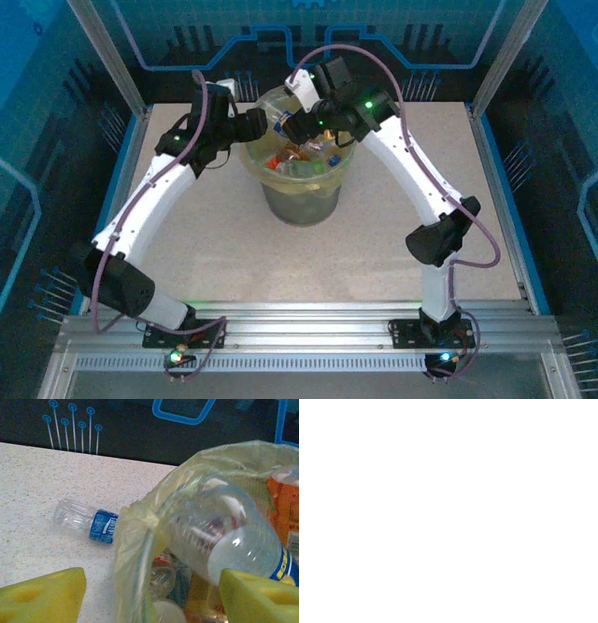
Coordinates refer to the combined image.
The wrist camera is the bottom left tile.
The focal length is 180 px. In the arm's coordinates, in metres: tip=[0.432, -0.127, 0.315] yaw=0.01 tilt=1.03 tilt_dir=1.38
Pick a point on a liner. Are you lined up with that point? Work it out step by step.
Liner: at (140, 534)
Spot straight below the gripper: (141, 583)
Error right in the picture ~ -0.002 m
Error up in the picture ~ 0.032 m
Picture right, in the arm's axes = (cos(yaw), sin(yaw)) = (cos(0.01), sin(0.01)) = (1.000, 0.010)
Picture up, in the arm's axes = (-sin(yaw), cos(yaw)) = (-0.010, 1.000)
Move = error right * picture right + error up * picture up = -0.002 * (1.000, 0.010) + 0.032 * (-0.010, 1.000) = (-0.002, 0.032) m
New position = tip + move = (0.432, -0.127) + (-0.002, 0.032) = (0.430, -0.095) m
Distance to move = sqrt((-0.002)**2 + 0.032**2) = 0.032 m
Lined up (within 0.02 m)? 0.032 >= 0.02, so no
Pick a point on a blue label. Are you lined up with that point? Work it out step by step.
Blue label: at (103, 526)
Spot straight below the gripper: (141, 583)
Error right in the picture ~ -0.021 m
Error up in the picture ~ 0.131 m
Picture right, in the arm's axes = (cos(yaw), sin(yaw)) = (cos(0.01), sin(0.01)) = (1.000, 0.010)
Picture up, in the arm's axes = (-sin(yaw), cos(yaw)) = (-0.010, 1.000)
Move = error right * picture right + error up * picture up = -0.021 * (1.000, 0.010) + 0.131 * (-0.010, 1.000) = (-0.022, 0.131) m
New position = tip + move = (0.432, -0.127) + (-0.022, 0.131) = (0.410, 0.004) m
Distance to move = sqrt((-0.022)**2 + 0.131**2) = 0.133 m
Lined up (within 0.02 m)? 0.133 >= 0.02, so no
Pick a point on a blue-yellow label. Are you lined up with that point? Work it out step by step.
Blue-yellow label: at (283, 566)
Spot straight below the gripper: (141, 583)
Error right in the picture ~ 0.084 m
Error up in the picture ~ 0.010 m
Picture right, in the arm's axes = (cos(yaw), sin(yaw)) = (cos(0.01), sin(0.01)) = (1.000, 0.010)
Picture up, in the arm's axes = (-sin(yaw), cos(yaw)) = (-0.010, 1.000)
Move = error right * picture right + error up * picture up = 0.084 * (1.000, 0.010) + 0.010 * (-0.010, 1.000) = (0.084, 0.011) m
New position = tip + move = (0.432, -0.127) + (0.084, 0.011) = (0.516, -0.116) m
Distance to move = sqrt(0.084**2 + 0.011**2) = 0.085 m
Lined up (within 0.02 m)? 0.085 >= 0.02, so no
